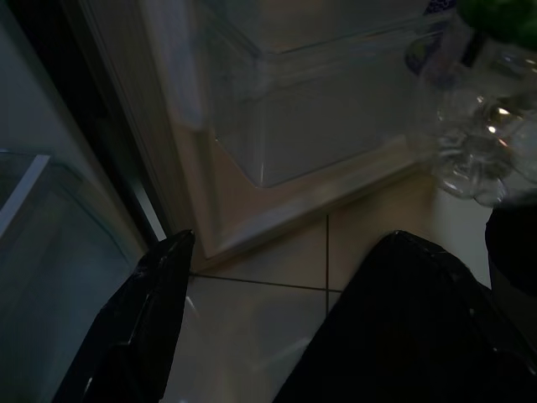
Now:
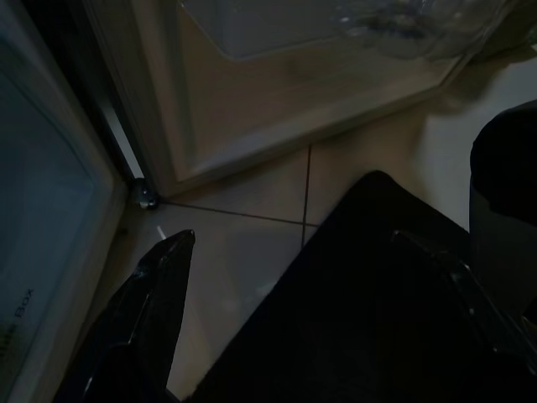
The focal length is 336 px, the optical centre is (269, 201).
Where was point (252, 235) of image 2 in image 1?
[278, 304]
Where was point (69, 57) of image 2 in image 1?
[117, 170]
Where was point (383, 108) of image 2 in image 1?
[395, 173]
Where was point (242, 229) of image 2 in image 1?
[268, 298]
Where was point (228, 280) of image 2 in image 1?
[257, 350]
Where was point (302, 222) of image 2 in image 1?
[325, 289]
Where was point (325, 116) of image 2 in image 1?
[341, 187]
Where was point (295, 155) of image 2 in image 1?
[315, 222]
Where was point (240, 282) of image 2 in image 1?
[268, 353]
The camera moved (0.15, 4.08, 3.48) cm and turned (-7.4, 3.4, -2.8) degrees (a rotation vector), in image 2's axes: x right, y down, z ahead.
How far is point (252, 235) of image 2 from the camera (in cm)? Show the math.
Match in image 1: (278, 304)
Lens distortion: small
Without the rotation = (278, 304) rotated by (7.4, -3.4, 2.8) degrees = (254, 258)
Parallax in y = 258 - 235 = 23 px
Pixels from centre = 258 - 201 = 57 px
Depth = (focal length * move down - pixels from centre * move ahead) / parallax = (336 * 4.08 - 57 * 3.48) / 23 = (1370.88 - 198.36) / 23 = 1172.52 / 23 = 51.0 cm
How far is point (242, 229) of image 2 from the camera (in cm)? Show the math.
Match in image 1: (268, 298)
Lens distortion: small
Without the rotation = (268, 298) rotated by (7.4, -3.4, 2.8) degrees = (245, 252)
Parallax in y = 252 - 229 = 23 px
Pixels from centre = 252 - 201 = 51 px
Depth = (focal length * move down - pixels from centre * move ahead) / parallax = (336 * 4.08 - 51 * 3.48) / 23 = (1370.88 - 177.48) / 23 = 1193.4 / 23 = 51.9 cm
